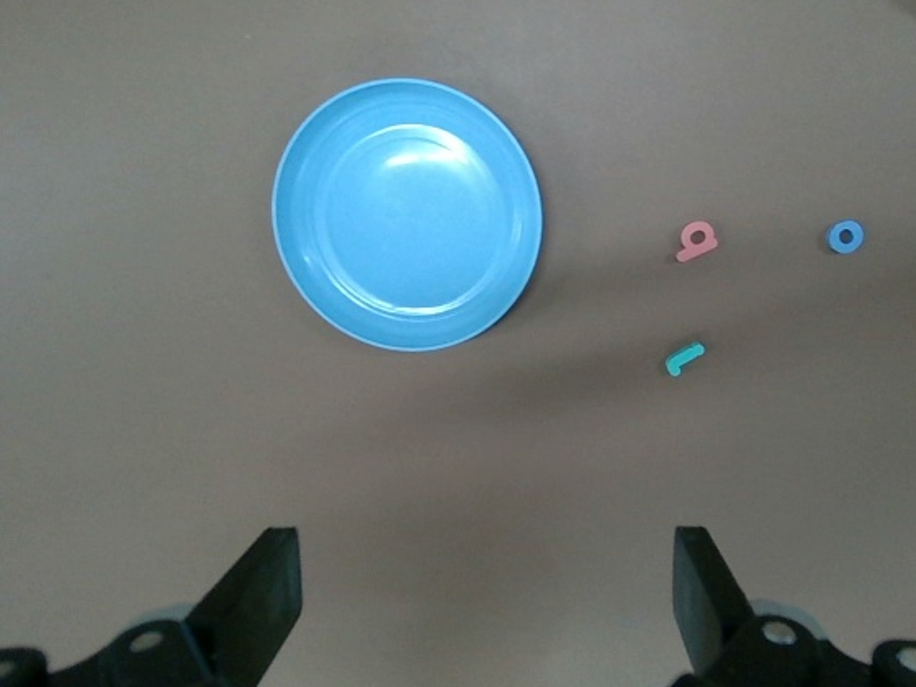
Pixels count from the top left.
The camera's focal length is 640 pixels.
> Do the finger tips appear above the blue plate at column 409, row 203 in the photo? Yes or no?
no
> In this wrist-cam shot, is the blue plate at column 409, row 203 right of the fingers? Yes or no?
no
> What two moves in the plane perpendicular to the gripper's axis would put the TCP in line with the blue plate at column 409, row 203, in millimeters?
80 mm left, then 108 mm up
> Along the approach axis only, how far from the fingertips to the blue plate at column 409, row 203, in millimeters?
323 mm
